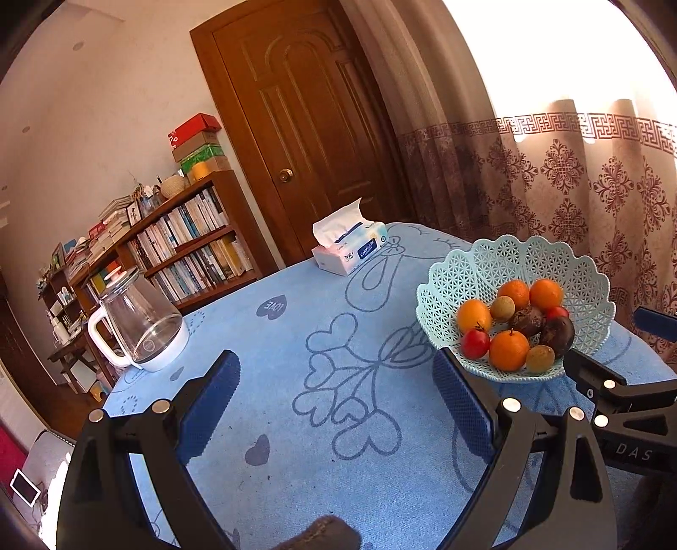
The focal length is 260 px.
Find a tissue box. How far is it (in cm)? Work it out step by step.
Pixel: (353, 247)
Edges: (319, 267), (387, 229)
Span in pixels = sqrt((387 - 319)^2 + (267 - 229)^2) = 78 px
Real span: about 15.2 cm
Distance from the camera = focal length * real span / span in pixels = 260 * 15.2 / 78 = 50.7 cm
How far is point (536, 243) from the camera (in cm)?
25.4
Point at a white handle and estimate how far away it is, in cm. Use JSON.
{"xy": [121, 361], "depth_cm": 38.9}
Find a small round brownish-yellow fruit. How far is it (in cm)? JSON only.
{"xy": [502, 310], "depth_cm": 22.1}
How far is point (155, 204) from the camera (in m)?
1.098
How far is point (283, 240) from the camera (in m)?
1.414
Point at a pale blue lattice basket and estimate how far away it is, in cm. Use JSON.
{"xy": [473, 273], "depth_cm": 29.7}
